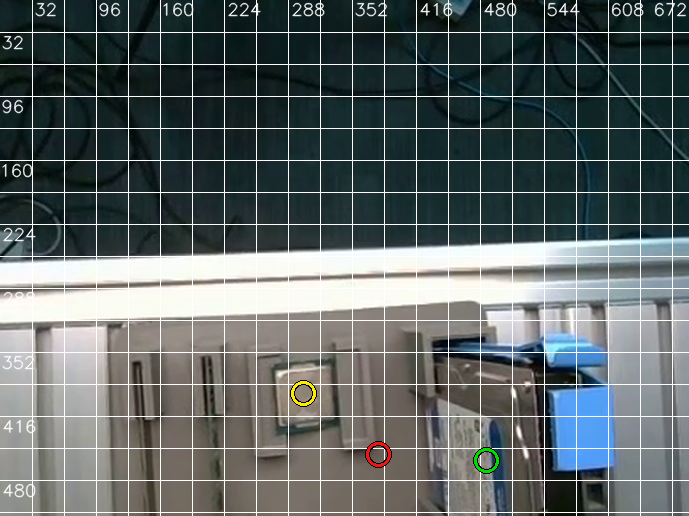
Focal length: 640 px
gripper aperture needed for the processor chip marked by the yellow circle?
3.3 centimeters
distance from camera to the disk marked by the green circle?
25.3 centimeters
